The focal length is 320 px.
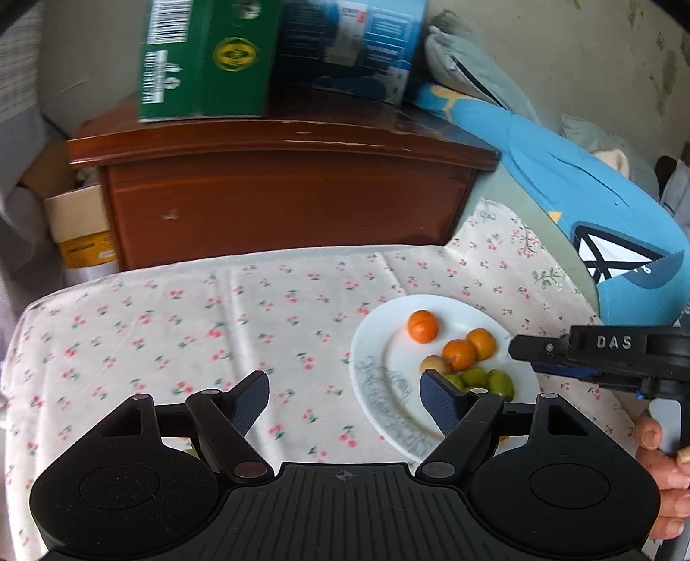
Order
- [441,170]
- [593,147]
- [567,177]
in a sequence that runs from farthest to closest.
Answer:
1. [593,147]
2. [441,170]
3. [567,177]

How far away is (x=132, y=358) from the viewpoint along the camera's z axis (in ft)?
0.781

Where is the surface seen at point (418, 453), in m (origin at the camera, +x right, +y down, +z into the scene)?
(0.055, 0.119, 0.221)

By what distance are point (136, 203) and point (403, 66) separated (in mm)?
439

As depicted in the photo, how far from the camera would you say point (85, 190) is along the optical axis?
312 mm

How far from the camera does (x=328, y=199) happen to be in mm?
345

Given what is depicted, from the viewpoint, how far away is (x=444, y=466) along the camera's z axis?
60 mm

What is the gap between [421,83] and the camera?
1.631 ft

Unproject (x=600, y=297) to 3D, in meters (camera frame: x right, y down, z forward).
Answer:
(0.270, -0.001, 0.263)

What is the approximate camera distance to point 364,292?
0.361 m

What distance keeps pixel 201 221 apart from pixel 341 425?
238mm

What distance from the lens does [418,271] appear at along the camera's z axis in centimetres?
41.1

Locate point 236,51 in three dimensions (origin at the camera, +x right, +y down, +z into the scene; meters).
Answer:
(-0.088, -0.196, 0.190)

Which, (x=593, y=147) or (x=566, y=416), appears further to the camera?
(x=593, y=147)

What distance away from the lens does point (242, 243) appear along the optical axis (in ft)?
1.124

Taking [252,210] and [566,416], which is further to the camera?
[252,210]

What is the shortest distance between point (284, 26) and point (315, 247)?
0.386 metres

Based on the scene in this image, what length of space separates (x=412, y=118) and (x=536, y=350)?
13.51 inches

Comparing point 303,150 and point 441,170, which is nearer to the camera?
point 303,150

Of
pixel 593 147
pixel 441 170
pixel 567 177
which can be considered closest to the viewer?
pixel 567 177

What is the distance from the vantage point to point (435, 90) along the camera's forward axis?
1.523 ft

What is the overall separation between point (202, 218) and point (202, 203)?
1.8 centimetres

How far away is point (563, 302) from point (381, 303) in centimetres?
21.7
